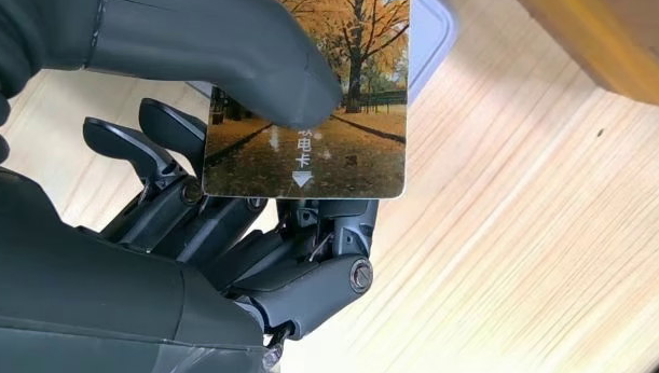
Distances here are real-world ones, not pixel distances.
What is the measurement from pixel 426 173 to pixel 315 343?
0.375ft

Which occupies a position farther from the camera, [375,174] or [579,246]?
[579,246]

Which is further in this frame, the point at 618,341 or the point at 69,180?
the point at 618,341

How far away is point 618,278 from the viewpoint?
29.1 centimetres

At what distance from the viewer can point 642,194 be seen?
0.271 metres

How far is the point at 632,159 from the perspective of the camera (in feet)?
0.860

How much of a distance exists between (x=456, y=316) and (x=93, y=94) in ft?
0.755

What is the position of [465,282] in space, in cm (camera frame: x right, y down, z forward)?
(7.9, 5.6, 27.1)

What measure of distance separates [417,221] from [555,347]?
139 millimetres

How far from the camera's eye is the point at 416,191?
24.6 centimetres

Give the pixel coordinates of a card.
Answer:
(370,38)

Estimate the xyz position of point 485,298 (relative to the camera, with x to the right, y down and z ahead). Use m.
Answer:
(0.093, 0.066, 0.278)

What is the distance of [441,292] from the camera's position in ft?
0.886

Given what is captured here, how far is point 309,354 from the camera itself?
26.6 cm

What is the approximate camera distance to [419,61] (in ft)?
0.648

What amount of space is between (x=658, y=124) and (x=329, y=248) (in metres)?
0.227

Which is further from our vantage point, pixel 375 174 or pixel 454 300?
pixel 454 300

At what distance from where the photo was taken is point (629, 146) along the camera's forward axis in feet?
0.850
